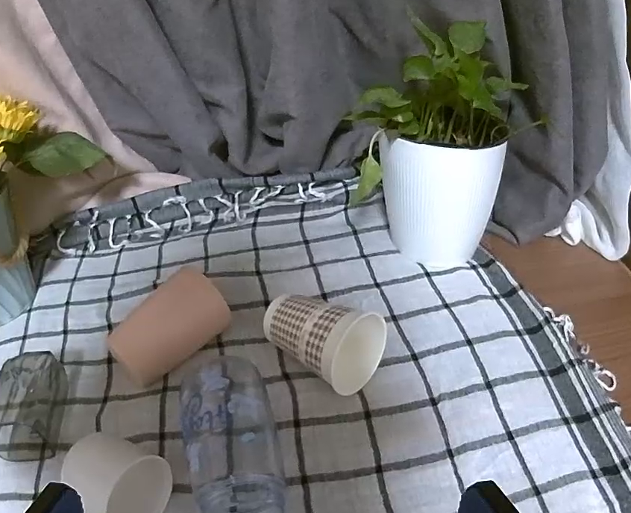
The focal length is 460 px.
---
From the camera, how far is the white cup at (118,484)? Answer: Somewhere near 10.0 inches.
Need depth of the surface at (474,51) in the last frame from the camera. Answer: That's 17.8 inches.
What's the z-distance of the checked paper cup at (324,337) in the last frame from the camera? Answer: Estimated at 14.3 inches.
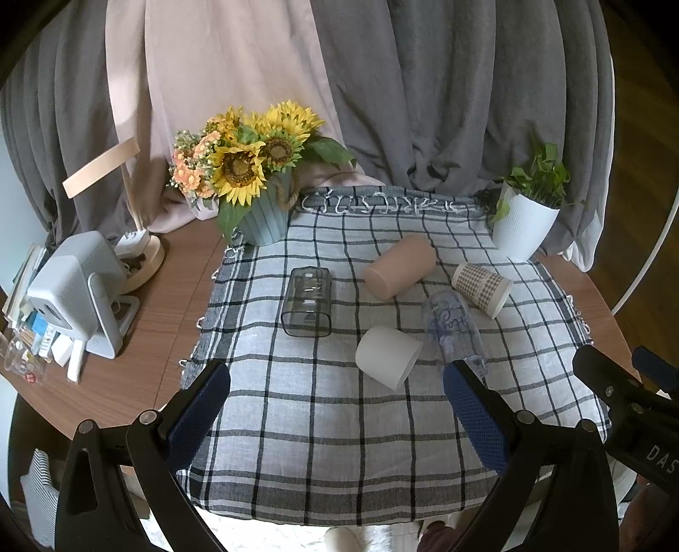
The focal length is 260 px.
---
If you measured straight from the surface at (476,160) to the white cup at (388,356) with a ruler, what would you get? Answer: roughly 19.1 inches
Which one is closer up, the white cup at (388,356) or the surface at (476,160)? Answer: That's the white cup at (388,356).
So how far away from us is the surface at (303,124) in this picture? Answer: Around 15.1 inches.
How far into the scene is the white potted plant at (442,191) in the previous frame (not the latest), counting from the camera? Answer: 18.1 inches.
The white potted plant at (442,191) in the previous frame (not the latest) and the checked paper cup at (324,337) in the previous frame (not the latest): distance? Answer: 8.1 inches
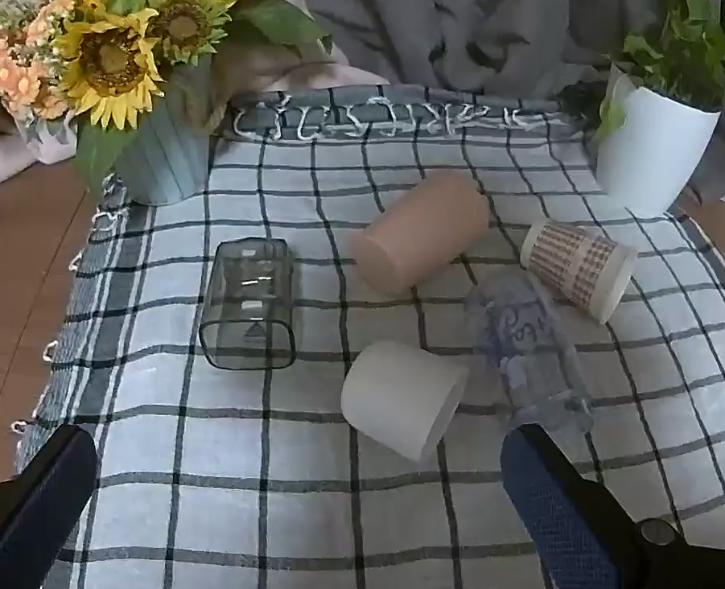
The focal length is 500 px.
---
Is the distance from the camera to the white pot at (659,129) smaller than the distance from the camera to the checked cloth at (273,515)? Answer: no
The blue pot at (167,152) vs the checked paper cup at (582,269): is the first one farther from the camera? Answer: yes
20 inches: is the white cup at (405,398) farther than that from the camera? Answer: no
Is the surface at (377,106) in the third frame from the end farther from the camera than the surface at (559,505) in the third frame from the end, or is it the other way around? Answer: The surface at (377,106) in the third frame from the end is further away.
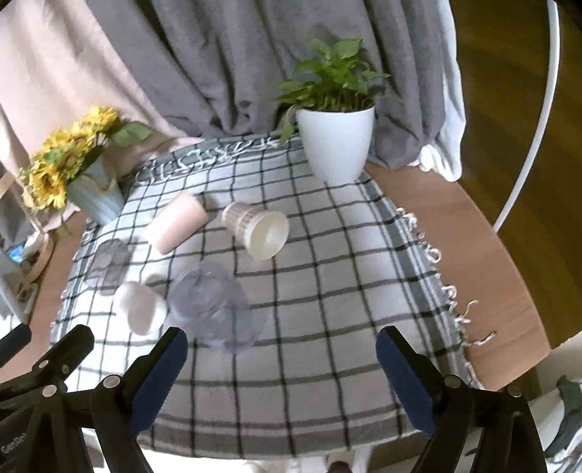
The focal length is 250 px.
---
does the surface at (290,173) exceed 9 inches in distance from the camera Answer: yes
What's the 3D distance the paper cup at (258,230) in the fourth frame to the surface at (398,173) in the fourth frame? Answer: I'd say 13.4 inches.
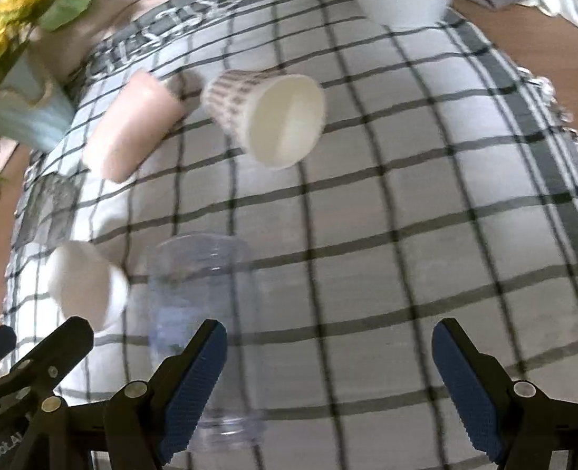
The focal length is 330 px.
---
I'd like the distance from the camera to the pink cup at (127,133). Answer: 11.0 inches or so.
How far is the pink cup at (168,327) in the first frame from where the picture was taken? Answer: About 15.5 inches from the camera.
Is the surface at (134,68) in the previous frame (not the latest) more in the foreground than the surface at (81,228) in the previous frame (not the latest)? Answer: yes
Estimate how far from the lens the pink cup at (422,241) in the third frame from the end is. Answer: Depth: 15.7 inches.
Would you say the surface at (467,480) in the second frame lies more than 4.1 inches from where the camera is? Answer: yes
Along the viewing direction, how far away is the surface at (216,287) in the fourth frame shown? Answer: I'd say 8.3 inches.
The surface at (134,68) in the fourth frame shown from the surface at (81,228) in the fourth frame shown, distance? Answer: That's roughly 18.2 inches.
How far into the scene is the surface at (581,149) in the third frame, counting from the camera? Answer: Maybe 24.1 inches.
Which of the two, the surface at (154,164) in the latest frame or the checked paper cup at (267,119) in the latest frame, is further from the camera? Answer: The surface at (154,164) in the latest frame is further away.
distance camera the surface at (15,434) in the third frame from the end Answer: 12.2 inches, roughly.
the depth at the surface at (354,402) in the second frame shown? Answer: 11.9 inches, roughly.
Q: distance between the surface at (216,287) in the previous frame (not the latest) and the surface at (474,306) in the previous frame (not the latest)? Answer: Approximately 13.6 inches.
